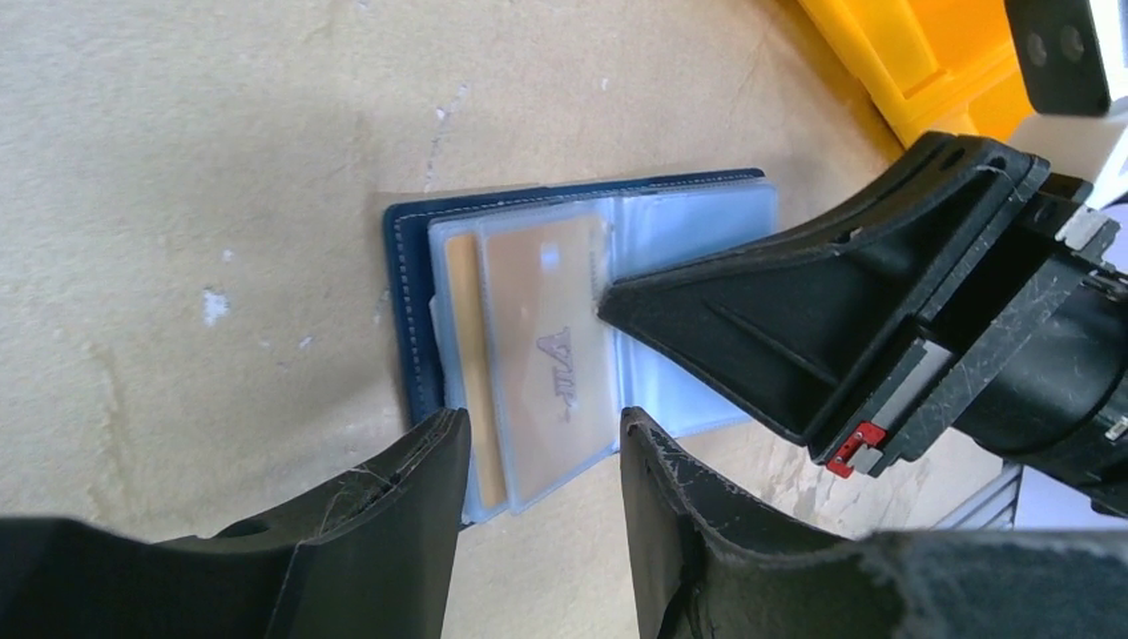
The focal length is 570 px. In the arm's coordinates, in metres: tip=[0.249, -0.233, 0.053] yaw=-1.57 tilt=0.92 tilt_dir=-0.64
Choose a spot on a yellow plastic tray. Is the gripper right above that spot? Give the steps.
Yellow plastic tray: pixel (926, 49)
Where the gripper would land: (479, 395)
Error right in the image ≈ 0.198 m
Error up in the image ≈ 0.130 m
Image right, in the arm's axes = (cos(yaw), sin(yaw)) = (cos(-1.57), sin(-1.57)) = (0.001, -1.000)
Image up, in the arm's axes = (-sin(yaw), cos(yaw)) = (1.000, 0.001)
Move = error right × image right + error up × image up = 0.198 × (0.001, -1.000) + 0.130 × (1.000, 0.001) = (0.130, -0.198) m
New position = tip + move = (0.249, -0.233) + (0.130, -0.198) = (0.379, -0.431) m
Distance to move = √(0.130² + (-0.198)²) = 0.237 m
Lined up (within 0.02 m)? 0.237 ≥ 0.02, so no
